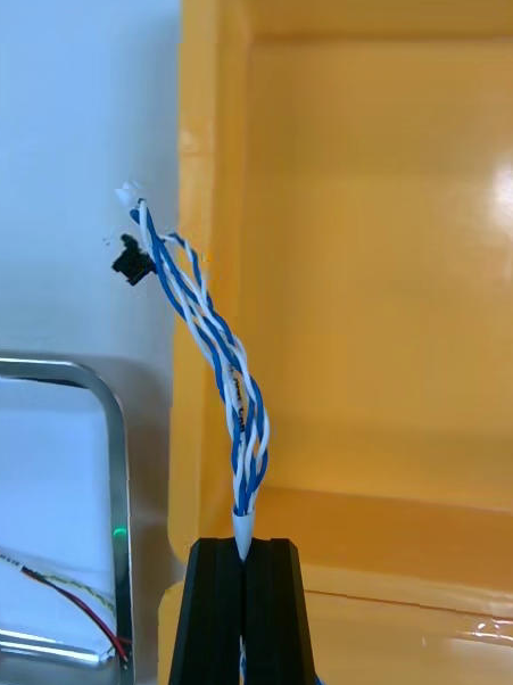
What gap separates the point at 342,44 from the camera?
0.24 meters

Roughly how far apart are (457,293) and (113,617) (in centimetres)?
32.9

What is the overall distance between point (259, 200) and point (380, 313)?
97 mm

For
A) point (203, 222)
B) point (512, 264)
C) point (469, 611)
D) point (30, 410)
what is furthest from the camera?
point (30, 410)

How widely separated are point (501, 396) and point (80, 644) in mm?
350

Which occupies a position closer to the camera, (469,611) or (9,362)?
(469,611)

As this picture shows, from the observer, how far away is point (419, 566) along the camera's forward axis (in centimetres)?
24.0

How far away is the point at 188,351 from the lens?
0.22m

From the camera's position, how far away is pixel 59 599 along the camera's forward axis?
33.3 cm

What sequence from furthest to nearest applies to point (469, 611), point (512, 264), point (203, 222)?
point (512, 264), point (469, 611), point (203, 222)

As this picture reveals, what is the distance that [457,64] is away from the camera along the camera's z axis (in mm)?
237

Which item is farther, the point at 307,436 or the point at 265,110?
the point at 307,436

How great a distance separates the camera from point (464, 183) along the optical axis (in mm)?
248

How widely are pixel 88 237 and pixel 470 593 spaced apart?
29.2 cm

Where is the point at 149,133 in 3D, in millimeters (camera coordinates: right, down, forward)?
(-63, -123, 260)

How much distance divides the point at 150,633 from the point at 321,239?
0.31 m

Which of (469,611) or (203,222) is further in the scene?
(469,611)

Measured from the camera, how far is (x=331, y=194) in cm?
25.6

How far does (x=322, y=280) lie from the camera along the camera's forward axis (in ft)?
0.88

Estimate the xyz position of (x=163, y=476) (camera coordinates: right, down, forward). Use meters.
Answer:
(-0.064, 0.092, 0.308)

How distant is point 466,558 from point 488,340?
12.2 centimetres

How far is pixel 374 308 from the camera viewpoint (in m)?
0.27

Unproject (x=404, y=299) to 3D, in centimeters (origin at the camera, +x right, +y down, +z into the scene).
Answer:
(8.6, -2.5, 26.4)
